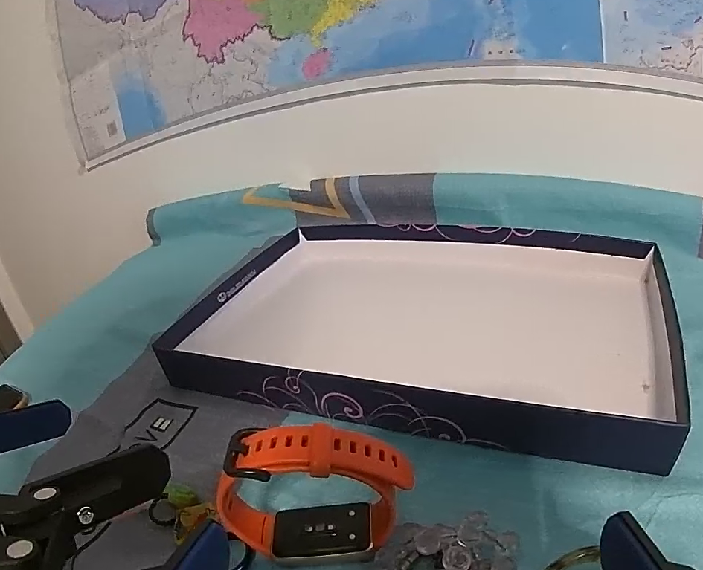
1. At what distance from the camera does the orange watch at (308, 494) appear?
183 millimetres
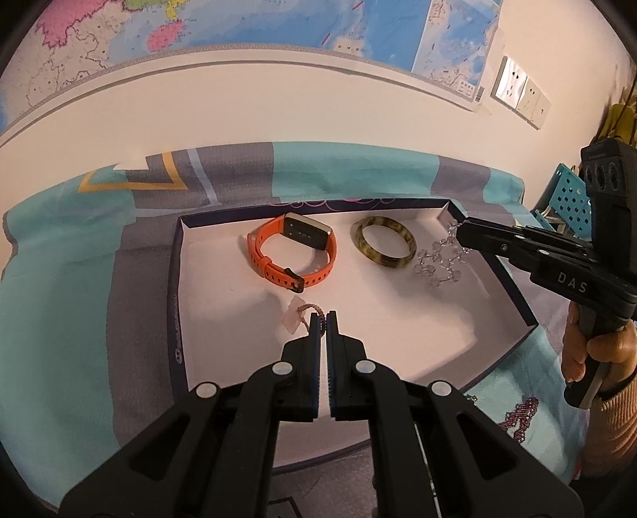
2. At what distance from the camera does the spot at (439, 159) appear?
335 millimetres
